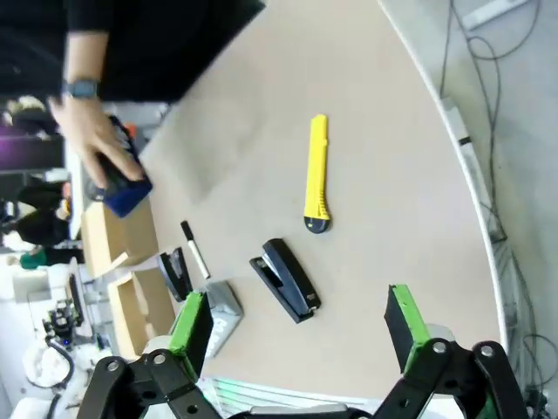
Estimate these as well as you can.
pixel 290,27 vs pixel 205,161 closest: Pixel 290,27.
distance from camera to pixel 357,346: 37 cm.
pixel 19,352 distance from viewpoint: 404 cm.
pixel 57,347 depth estimate: 82 cm.
